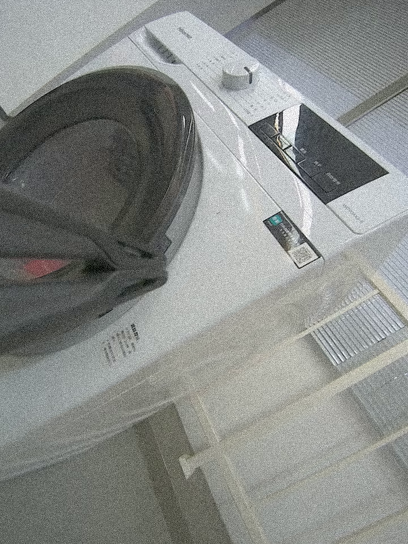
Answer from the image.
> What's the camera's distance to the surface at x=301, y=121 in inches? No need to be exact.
Close to 13 inches.
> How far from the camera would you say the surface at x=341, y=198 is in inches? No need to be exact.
The surface at x=341, y=198 sits about 11 inches away.
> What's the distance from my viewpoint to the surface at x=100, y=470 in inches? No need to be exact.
The surface at x=100, y=470 sits about 31 inches away.
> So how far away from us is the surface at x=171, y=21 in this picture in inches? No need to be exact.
It's roughly 18 inches from the lens.
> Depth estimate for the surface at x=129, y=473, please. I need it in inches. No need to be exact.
That's 34 inches.
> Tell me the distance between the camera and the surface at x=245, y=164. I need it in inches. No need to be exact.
Somewhere near 13 inches.
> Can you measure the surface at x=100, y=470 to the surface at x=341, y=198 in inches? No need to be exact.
Around 36 inches.
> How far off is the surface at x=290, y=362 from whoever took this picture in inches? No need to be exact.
Close to 47 inches.
